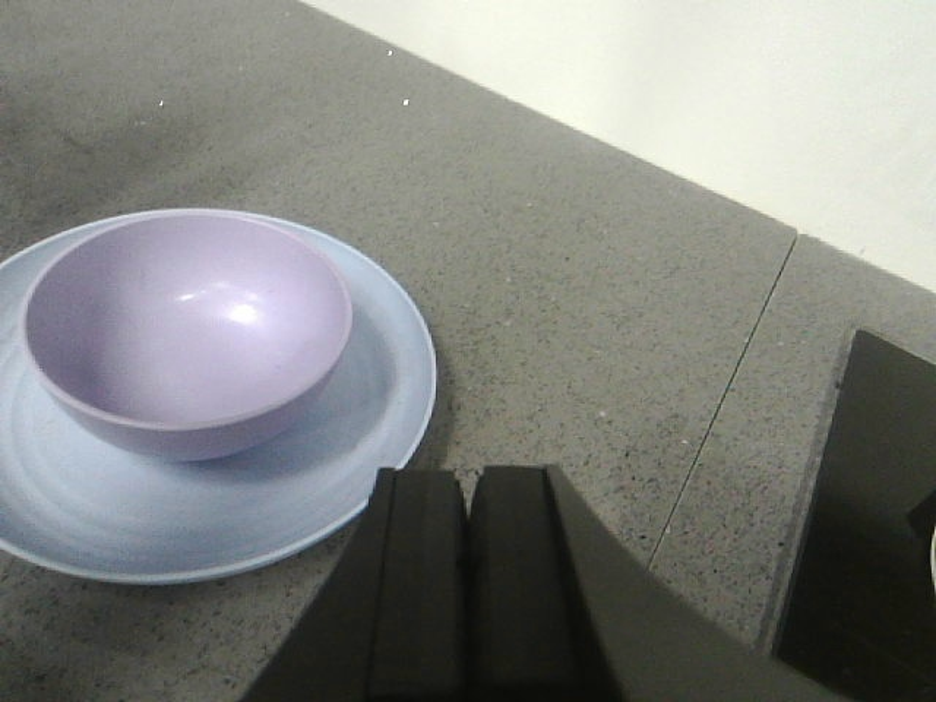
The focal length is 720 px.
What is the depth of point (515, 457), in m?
0.369
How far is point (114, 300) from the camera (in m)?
0.348
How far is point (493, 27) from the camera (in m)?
0.646
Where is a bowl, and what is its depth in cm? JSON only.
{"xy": [186, 332], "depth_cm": 37.8}
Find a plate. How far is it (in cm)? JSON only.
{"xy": [95, 511], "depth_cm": 29.6}
